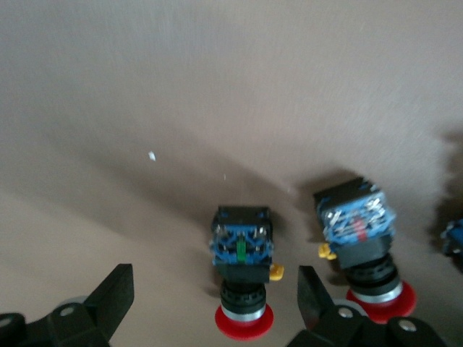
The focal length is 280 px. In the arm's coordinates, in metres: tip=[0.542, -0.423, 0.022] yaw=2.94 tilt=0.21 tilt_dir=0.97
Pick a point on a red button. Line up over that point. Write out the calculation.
Red button: at (244, 279)
Where the gripper would land: (216, 279)
Gap right in the image ≈ 0.017 m
Gap up in the image ≈ 0.001 m
Image right, in the arm's axes = (cos(yaw), sin(yaw)) = (cos(2.94), sin(2.94)) = (-0.980, 0.200)
Image up, in the arm's axes = (-sin(yaw), cos(yaw)) = (-0.200, -0.980)
Move = gap right × image right + gap up × image up = 0.017 × (-0.980, 0.200) + 0.001 × (-0.200, -0.980) = (-0.017, 0.002) m
New position = tip + move = (0.542, -0.423) + (-0.017, 0.002) = (0.525, -0.421) m
Length of the move = √((-0.017)² + 0.002²) = 0.017 m
Lined up before the move (within 0.02 m)? 0.017 < 0.02, so yes
